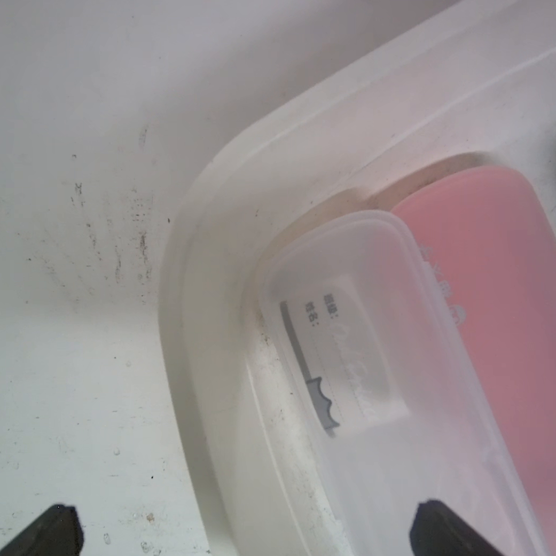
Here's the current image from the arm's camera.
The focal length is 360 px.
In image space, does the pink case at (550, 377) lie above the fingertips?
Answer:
Yes.
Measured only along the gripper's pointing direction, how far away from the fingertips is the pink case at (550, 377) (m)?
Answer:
Still 0.074 meters.
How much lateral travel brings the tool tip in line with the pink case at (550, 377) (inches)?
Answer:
Approximately 5.5 inches right.
